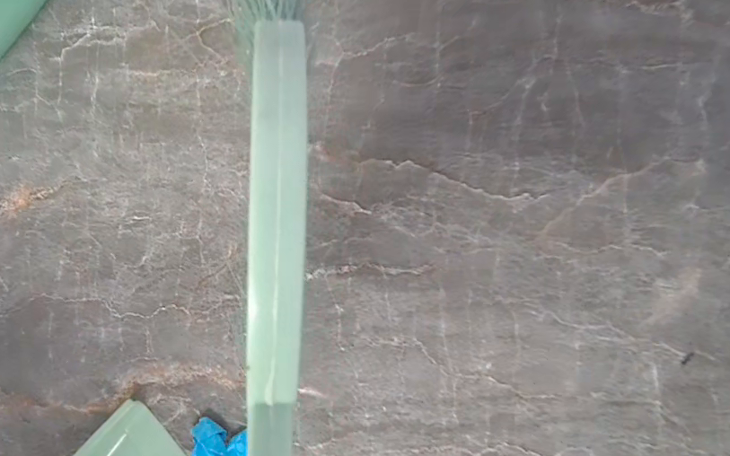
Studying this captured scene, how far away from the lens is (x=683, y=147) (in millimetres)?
262

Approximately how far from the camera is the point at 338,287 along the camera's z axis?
0.888ft

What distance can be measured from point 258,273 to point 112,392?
215 millimetres

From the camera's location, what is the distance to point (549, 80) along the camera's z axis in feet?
0.89

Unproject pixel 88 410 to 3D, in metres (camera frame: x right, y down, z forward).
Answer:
(-0.140, 0.086, 0.278)

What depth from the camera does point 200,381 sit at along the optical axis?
0.894 feet

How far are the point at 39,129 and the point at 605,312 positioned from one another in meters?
0.28

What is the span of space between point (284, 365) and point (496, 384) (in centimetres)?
17.2

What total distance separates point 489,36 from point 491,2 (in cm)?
1.3

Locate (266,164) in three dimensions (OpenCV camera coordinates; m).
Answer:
(-0.018, -0.010, 0.108)

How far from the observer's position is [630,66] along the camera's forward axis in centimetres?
26.8

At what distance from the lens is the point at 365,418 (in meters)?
0.26

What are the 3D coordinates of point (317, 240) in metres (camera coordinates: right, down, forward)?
(-0.023, 0.006, 0.275)

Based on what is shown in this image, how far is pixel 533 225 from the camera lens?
26.4cm

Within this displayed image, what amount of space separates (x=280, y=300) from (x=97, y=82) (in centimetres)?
24.6

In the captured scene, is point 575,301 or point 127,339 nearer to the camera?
point 575,301

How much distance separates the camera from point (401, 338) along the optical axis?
0.26 metres

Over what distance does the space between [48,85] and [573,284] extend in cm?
26.7

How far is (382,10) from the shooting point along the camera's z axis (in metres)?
0.28

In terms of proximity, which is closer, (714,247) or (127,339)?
(714,247)

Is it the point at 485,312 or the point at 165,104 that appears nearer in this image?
the point at 485,312
